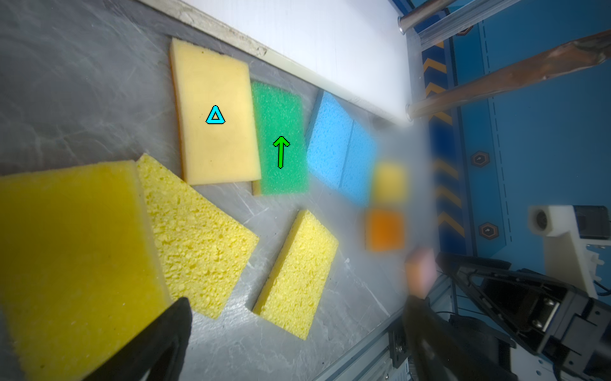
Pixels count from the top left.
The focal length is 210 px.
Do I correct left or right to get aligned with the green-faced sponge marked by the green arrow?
From what I can see, left.
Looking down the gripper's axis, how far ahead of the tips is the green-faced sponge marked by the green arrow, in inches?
About 7.1 in, forward only.
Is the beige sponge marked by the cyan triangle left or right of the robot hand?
Going by the photo, left.
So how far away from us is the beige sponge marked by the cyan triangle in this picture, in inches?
Roughly 7.7 in from the viewpoint.
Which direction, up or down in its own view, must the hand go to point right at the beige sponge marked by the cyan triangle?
That's a move up.
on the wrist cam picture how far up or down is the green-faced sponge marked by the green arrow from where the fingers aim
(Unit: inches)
Looks like 1.0 in up.
